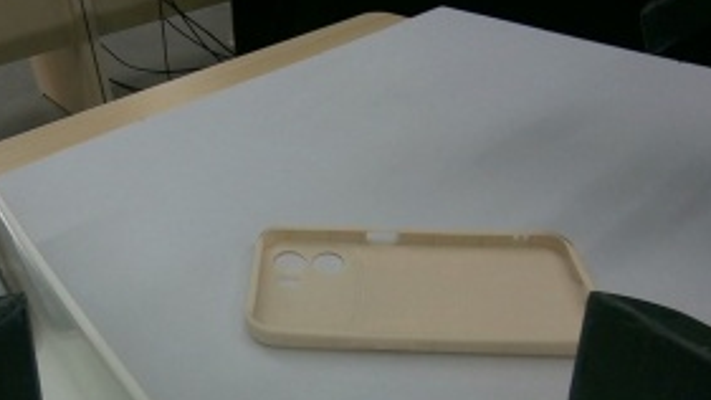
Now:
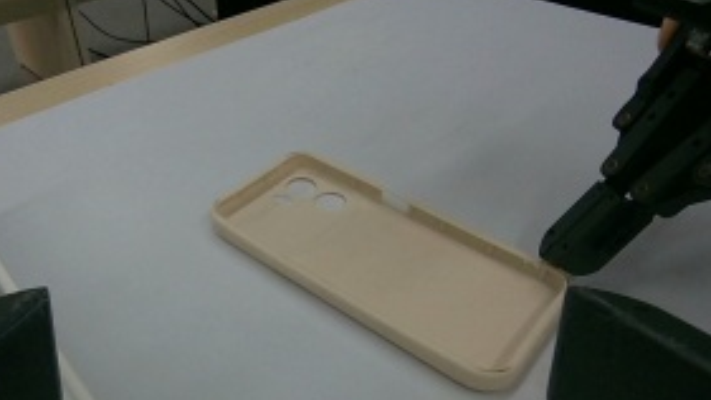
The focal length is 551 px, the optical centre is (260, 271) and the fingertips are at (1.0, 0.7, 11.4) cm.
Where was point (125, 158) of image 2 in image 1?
[157, 190]
